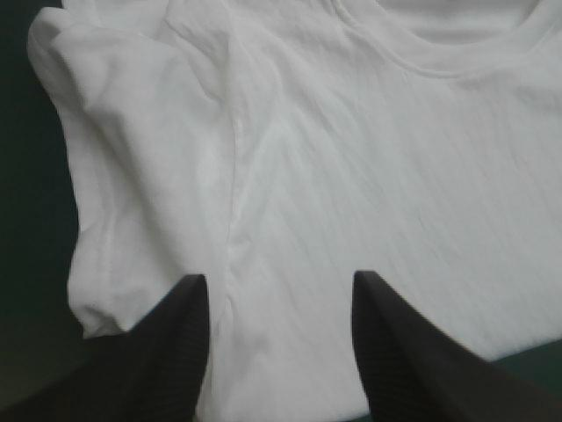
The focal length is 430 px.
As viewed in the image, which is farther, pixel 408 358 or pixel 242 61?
pixel 242 61

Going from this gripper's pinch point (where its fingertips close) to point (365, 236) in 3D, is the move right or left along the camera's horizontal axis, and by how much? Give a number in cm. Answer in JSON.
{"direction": "right", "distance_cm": 5.1}

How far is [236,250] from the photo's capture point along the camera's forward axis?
9.68 inches

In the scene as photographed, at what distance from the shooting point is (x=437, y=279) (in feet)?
0.848

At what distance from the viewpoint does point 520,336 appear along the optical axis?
25.7 cm

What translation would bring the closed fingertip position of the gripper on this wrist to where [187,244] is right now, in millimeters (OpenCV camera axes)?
(-46, -4, 95)

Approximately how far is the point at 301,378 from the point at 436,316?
86 millimetres

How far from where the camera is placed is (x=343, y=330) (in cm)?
24.3

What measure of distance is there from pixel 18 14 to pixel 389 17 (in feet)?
0.775

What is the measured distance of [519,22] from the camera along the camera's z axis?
0.317 metres

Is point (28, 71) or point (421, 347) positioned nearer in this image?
point (421, 347)

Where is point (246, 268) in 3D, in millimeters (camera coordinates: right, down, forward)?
(-18, 45, 244)

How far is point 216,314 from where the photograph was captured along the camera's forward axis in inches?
8.64

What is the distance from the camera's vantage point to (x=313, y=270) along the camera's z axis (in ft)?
0.819

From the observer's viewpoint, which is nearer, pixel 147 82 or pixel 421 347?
pixel 421 347

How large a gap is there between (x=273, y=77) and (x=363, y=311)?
20.1 centimetres

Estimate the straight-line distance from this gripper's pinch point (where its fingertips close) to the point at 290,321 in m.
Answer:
0.127

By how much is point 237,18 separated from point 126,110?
0.110 m

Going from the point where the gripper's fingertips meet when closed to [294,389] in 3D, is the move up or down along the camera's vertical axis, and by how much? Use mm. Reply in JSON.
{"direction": "down", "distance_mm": 75}

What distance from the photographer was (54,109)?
25.2 cm

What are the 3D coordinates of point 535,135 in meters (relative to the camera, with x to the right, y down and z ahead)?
(0.172, -0.036, 0.294)

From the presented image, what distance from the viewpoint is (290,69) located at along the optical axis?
28.1 cm

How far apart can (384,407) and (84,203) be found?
198 mm

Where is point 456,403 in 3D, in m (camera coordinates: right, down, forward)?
(0.025, 0.030, 0.062)

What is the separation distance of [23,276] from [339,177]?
0.596 ft
